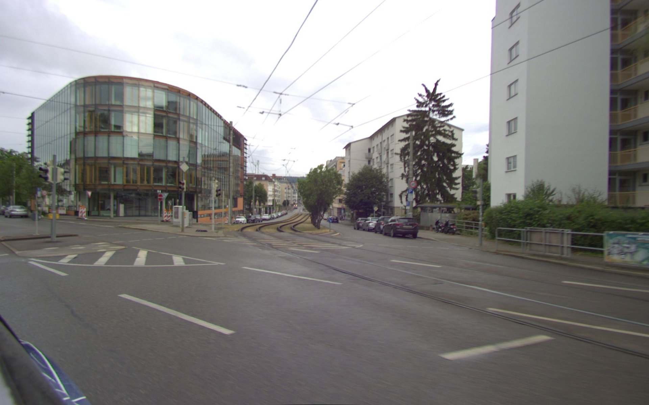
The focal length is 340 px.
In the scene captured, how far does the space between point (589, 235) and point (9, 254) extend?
19932 mm

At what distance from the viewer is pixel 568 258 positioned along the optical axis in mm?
11165

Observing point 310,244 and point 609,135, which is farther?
point 609,135

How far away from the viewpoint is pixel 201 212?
2010 inches

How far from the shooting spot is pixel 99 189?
41190 mm

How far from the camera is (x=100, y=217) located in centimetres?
4333

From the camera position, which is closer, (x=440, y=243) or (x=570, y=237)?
(x=570, y=237)

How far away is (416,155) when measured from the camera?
39362 millimetres

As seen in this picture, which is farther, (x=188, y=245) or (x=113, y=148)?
(x=113, y=148)

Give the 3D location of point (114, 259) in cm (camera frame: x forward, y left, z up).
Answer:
(927, 565, -156)

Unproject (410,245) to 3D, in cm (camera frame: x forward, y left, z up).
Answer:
(1590, -429, -201)

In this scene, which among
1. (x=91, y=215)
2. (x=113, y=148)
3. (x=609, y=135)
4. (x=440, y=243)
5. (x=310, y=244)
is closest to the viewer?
(x=310, y=244)

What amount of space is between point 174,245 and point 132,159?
111 ft

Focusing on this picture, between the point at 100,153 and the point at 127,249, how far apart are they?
36608 millimetres

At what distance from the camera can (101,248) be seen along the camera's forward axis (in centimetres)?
1155

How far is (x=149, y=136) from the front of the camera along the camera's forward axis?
1683 inches

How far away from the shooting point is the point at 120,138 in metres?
41.3

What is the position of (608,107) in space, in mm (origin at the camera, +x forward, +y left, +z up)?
(23284, -19996, 6302)

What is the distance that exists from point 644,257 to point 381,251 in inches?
289

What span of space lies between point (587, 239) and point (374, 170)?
53.3 m

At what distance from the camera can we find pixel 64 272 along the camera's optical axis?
7563 millimetres

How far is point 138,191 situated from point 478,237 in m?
38.7

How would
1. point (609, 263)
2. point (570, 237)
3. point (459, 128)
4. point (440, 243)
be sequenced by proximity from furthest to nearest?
point (459, 128), point (440, 243), point (570, 237), point (609, 263)
